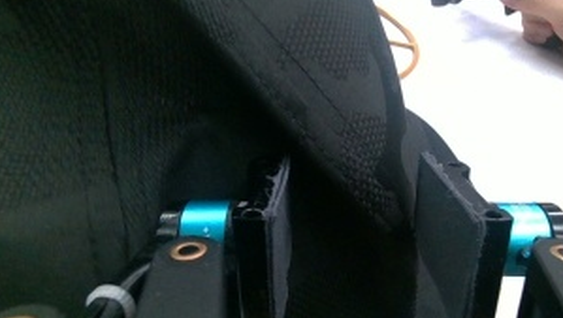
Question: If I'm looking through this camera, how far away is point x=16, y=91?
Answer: That's 11.1 centimeters.

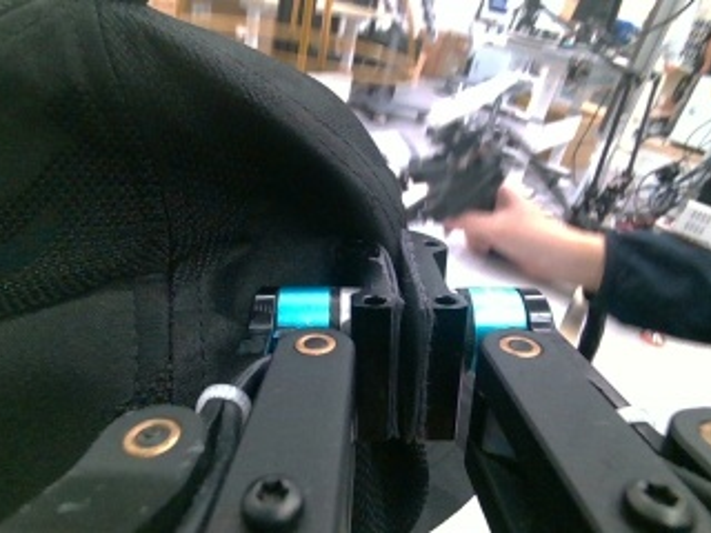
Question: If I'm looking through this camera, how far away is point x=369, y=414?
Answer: That's 9.2 centimeters.

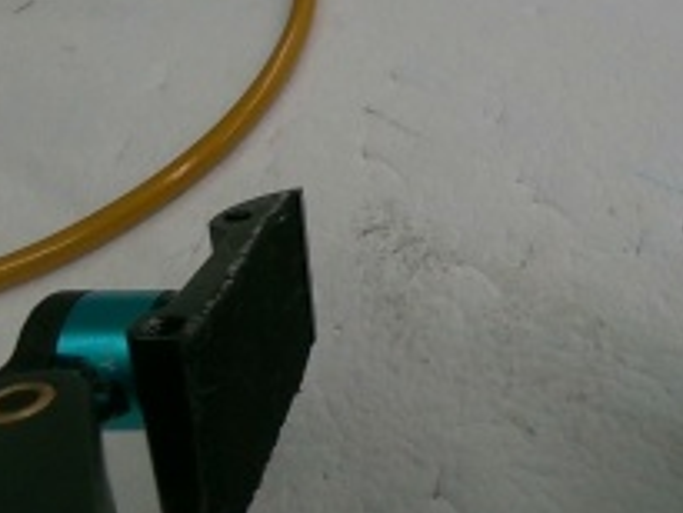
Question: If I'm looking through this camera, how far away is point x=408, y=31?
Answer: That's 16.3 centimeters.

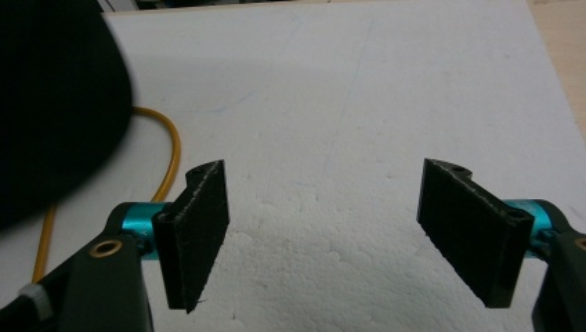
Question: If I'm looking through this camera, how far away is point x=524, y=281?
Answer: That's 10.0 centimeters.

